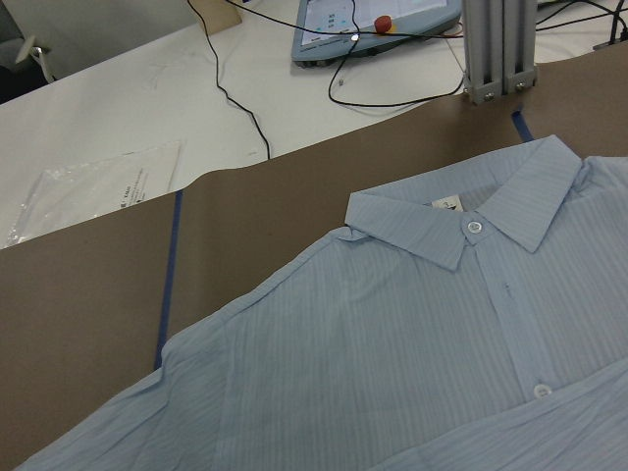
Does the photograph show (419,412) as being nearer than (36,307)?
Yes

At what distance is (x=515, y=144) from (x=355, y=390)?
0.284 m

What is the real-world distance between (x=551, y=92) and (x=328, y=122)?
1.135ft

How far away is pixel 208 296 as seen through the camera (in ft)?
1.533

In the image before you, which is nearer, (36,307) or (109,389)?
(109,389)

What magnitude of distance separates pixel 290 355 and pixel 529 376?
18.9 centimetres

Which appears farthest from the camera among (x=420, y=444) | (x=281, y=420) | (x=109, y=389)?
(x=109, y=389)

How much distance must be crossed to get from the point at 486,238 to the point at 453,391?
0.137 m

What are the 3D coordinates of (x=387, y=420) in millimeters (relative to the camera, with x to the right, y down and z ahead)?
(54, 140, 340)

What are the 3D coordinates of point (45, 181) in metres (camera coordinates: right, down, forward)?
(-0.540, -0.106, 0.907)

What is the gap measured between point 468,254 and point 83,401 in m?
0.391

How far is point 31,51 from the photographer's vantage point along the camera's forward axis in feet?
5.967

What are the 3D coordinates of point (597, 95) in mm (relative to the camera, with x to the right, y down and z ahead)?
(280, -138, 450)

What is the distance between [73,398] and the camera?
44.9 centimetres

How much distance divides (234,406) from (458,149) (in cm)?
33.0

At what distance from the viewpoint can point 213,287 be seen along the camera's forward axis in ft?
1.552

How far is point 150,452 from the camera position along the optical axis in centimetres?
38.8

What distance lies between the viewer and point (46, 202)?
33.81 inches

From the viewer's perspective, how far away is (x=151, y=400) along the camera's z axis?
416 millimetres

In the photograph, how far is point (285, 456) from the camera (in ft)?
1.148

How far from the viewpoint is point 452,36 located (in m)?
0.746

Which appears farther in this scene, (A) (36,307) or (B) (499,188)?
(A) (36,307)

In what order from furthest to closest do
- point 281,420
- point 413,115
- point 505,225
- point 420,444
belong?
1. point 413,115
2. point 505,225
3. point 281,420
4. point 420,444
